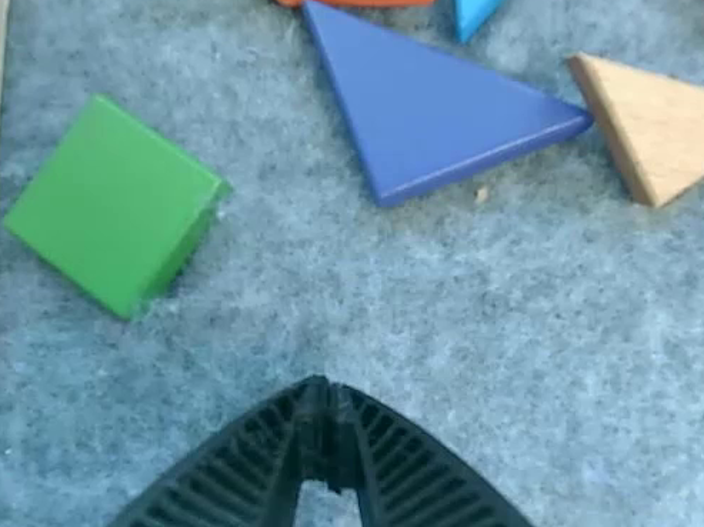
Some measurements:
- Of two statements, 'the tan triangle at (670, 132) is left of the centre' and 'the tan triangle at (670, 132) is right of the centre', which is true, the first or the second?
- the second
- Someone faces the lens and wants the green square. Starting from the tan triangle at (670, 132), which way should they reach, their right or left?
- right
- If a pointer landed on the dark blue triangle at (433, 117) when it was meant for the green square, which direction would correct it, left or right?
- left
